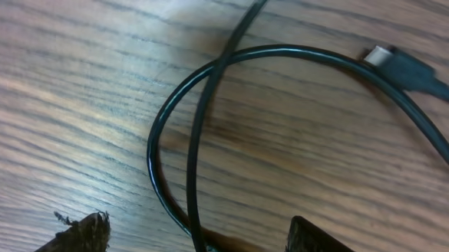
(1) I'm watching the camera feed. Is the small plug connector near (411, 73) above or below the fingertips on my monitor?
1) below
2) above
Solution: 2
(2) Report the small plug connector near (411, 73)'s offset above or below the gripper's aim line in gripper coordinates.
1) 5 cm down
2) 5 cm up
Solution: 2
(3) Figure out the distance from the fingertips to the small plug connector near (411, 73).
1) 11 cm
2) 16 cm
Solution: 1
